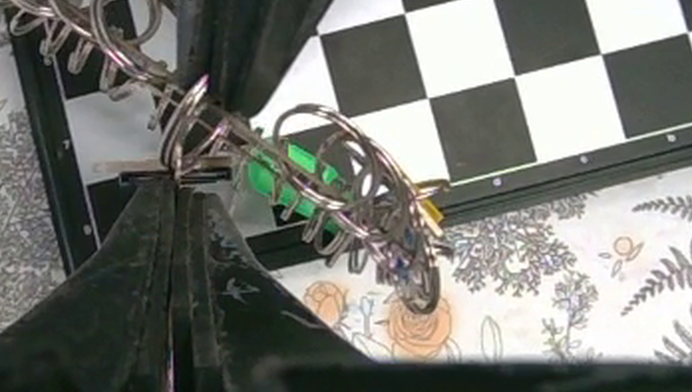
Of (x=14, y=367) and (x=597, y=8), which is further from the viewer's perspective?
(x=597, y=8)

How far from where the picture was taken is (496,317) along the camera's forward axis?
0.378 m

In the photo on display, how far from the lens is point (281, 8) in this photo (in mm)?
120

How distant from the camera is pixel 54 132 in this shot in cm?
33.4

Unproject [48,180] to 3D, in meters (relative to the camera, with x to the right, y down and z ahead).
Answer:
(-0.121, -0.006, 0.335)

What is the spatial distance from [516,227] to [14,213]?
0.212 meters

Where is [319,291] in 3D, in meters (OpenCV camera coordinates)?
(-0.013, 0.039, 0.369)

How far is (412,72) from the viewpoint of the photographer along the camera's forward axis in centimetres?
34.9

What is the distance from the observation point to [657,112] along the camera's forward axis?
362 millimetres

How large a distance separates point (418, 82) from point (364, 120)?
26 mm

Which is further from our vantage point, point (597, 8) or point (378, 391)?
point (597, 8)

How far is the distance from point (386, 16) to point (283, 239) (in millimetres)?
99

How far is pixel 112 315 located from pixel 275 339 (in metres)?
0.017

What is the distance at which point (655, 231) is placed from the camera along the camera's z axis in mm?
385

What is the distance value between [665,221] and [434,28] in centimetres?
12.7

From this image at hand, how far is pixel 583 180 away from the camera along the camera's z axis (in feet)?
1.180

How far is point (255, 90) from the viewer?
0.130 meters

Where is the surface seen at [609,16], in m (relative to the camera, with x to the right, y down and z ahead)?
(0.104, -0.073, 0.358)

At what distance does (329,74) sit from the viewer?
0.346 meters
